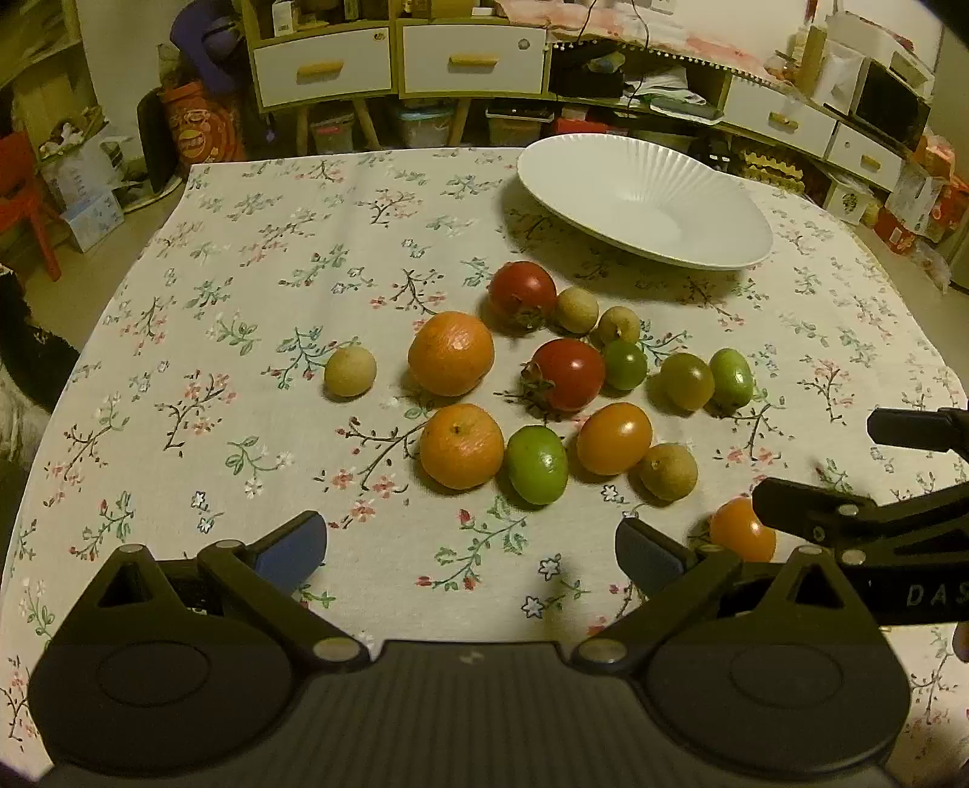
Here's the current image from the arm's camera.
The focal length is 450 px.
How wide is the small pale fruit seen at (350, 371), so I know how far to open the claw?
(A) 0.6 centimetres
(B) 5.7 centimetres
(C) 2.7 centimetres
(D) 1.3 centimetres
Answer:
C
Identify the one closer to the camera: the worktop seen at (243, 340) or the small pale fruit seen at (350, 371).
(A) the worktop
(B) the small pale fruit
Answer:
B
